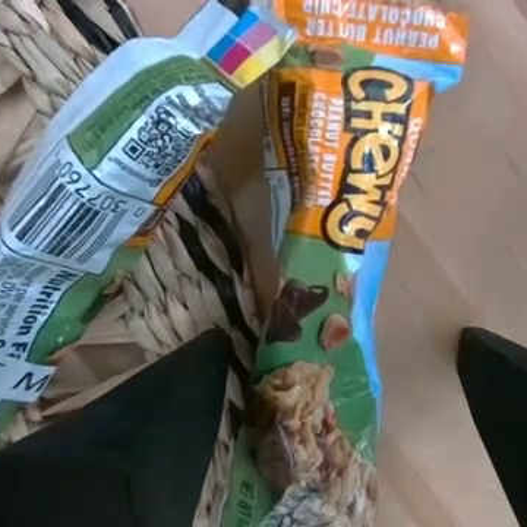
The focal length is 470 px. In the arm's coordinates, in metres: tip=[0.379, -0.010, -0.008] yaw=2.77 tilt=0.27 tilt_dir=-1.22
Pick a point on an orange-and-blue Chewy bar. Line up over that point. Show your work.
Orange-and-blue Chewy bar: pixel (338, 220)
Going straight down, the gripper lands at: (345, 345)
Gap right in the picture ≈ 0.000 m
Gap up in the picture ≈ 0.030 m
Picture right, in the arm's axes = (cos(yaw), sin(yaw)) = (cos(2.77), sin(2.77)) = (-0.932, 0.363)
Picture up, in the arm's axes = (-sin(yaw), cos(yaw)) = (-0.363, -0.932)
Move = gap right · picture right + gap up · picture up = 0.000 · (-0.932, 0.363) + 0.030 · (-0.363, -0.932) = (-0.011, -0.028) m
Target = tip + move = (0.379, -0.010) + (-0.011, -0.028) = (0.368, -0.038) m
Length of the move = √((-0.011)² + (-0.028)²) = 0.030 m
Already lined up (within 0.02 m)? 0.030 ≥ 0.02, so no
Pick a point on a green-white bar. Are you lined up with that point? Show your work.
Green-white bar: pixel (68, 249)
Going straight down, the gripper lands at: (345, 345)
Gap right in the picture ≈ -0.047 m
Gap up in the picture ≈ 0.025 m
Picture right, in the arm's axes = (cos(yaw), sin(yaw)) = (cos(2.77), sin(2.77)) = (-0.932, 0.363)
Picture up, in the arm's axes = (-sin(yaw), cos(yaw)) = (-0.363, -0.932)
Move = gap right · picture right + gap up · picture up = -0.047 · (-0.932, 0.363) + 0.025 · (-0.363, -0.932) = (0.035, -0.040) m
Target = tip + move = (0.379, -0.010) + (0.035, -0.040) = (0.414, -0.050) m
Length of the move = √(0.035² + (-0.040)²) = 0.053 m
Lined up (within 0.02 m)? 0.053 ≥ 0.02, so no
